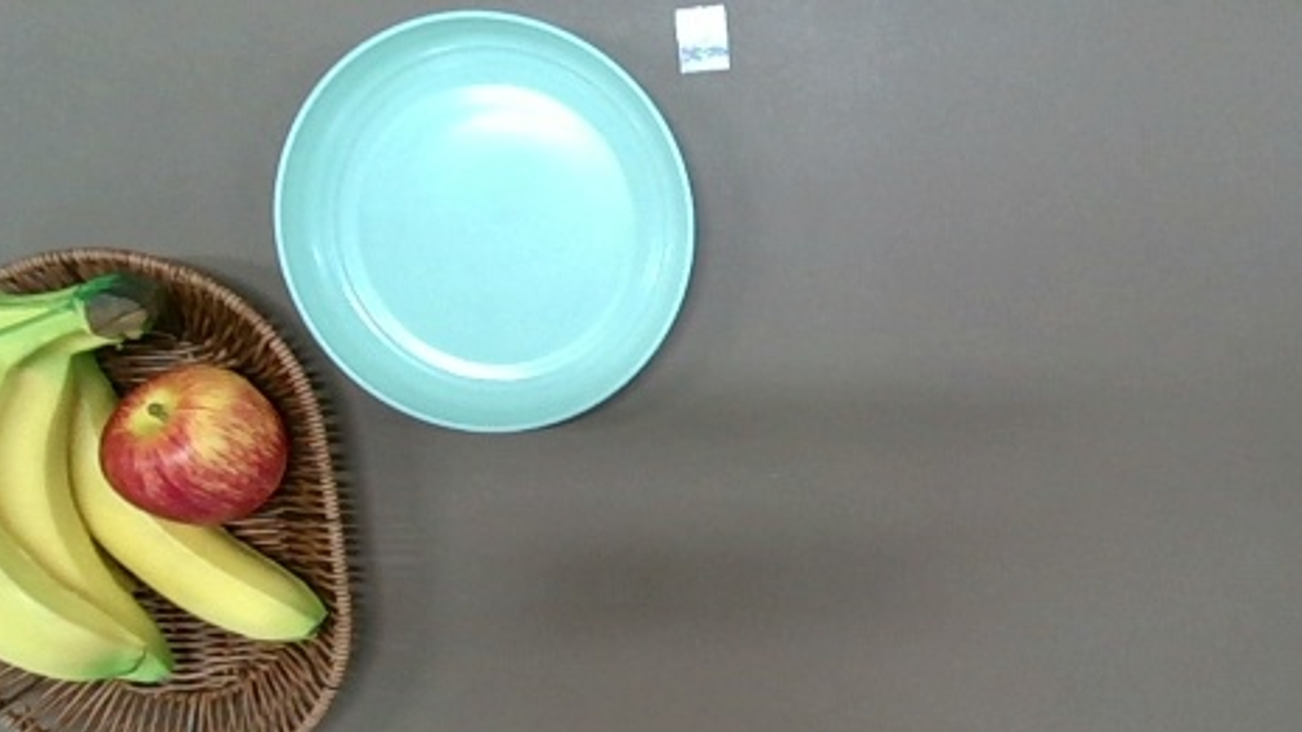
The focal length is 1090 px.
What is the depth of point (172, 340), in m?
0.536
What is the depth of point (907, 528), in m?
0.573
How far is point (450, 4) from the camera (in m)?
0.516
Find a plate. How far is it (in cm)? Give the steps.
Position in the image: (481, 197)
Edges: (276, 221), (694, 221)
Apparent span = 694 - 276 = 418 px
True span ≈ 19.8 cm
Depth = focal length * true span / apparent span = 1090 * 19.8 / 418 = 51.6 cm
